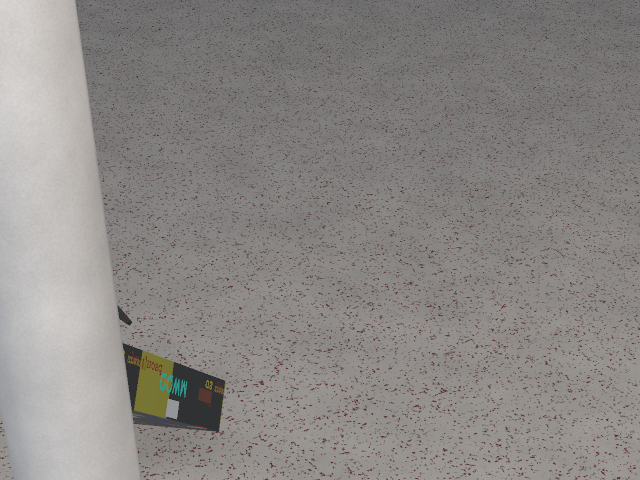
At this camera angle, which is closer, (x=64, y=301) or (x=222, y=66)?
(x=64, y=301)

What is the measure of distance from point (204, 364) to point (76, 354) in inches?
23.12

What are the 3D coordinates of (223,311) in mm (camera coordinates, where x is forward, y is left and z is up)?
(1071, 88, -65)

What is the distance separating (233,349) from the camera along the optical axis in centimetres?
101.6

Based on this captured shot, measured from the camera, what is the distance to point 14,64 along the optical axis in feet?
1.198

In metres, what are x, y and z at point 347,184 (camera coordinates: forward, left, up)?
(1.329, -0.031, 0.063)

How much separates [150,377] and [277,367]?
0.791 feet

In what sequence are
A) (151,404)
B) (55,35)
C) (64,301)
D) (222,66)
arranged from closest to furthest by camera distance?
1. (55,35)
2. (64,301)
3. (151,404)
4. (222,66)

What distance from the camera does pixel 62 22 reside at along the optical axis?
37.2 centimetres

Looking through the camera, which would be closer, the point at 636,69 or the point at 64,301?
the point at 64,301

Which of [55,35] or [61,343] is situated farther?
[61,343]

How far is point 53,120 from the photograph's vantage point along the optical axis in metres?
0.378

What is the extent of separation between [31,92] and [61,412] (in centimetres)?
11.7

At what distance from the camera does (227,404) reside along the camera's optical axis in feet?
3.095

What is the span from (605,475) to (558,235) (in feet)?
1.310

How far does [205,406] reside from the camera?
2.800 ft

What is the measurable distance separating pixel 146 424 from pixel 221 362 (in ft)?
0.400

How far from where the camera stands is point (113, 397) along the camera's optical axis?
42.7 centimetres

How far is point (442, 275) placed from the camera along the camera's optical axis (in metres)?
1.149

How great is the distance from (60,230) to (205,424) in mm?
484

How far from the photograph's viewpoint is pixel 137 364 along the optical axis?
29.38 inches

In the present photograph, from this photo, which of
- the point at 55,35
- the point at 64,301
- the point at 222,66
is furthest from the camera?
the point at 222,66

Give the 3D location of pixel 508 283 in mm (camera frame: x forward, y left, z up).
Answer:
(1140, -182, -42)
